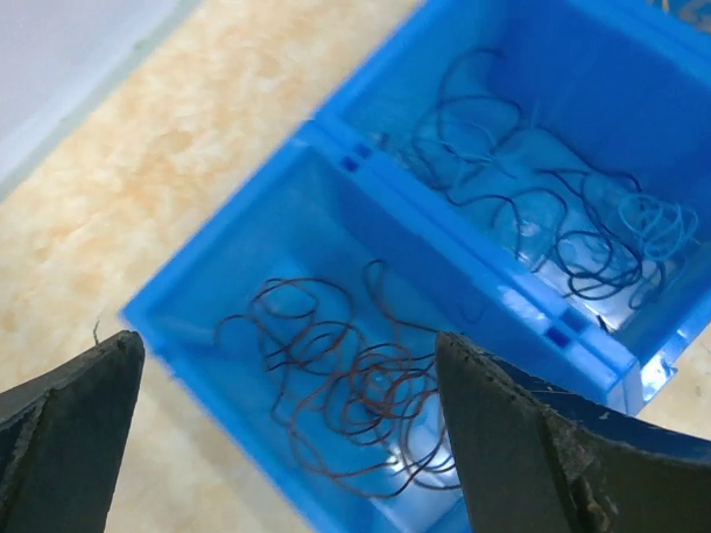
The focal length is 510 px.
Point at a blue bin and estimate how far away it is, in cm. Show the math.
Location: (650, 102)
Edges: (480, 259), (692, 30)
Apparent size = √((692 - 480)² + (259 - 30)²) = 312 px
Real size ≈ 16.1 cm
Distance from the camera = focal length × real size / apparent size = 510 × 16.1 / 312 = 26.3 cm
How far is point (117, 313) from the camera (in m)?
0.40
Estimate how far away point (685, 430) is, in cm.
31.6
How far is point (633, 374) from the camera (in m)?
0.23
